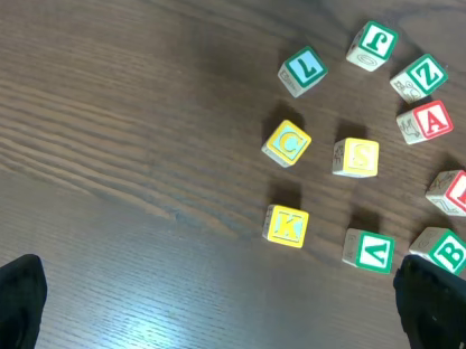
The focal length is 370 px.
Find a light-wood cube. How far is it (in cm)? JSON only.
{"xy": [457, 192], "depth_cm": 31.2}
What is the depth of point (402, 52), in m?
0.361
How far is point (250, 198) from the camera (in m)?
0.336
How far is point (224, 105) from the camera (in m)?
0.348
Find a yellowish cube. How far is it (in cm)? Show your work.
Location: (286, 145)
Endpoints: (274, 160), (299, 128)
Size in pixels = √((299 - 274)² + (160 - 128)²) = 41 px
True size ≈ 3.5 cm
Depth = focal length · true size / size in pixels = 370 · 3.5 / 41 = 31.6 cm
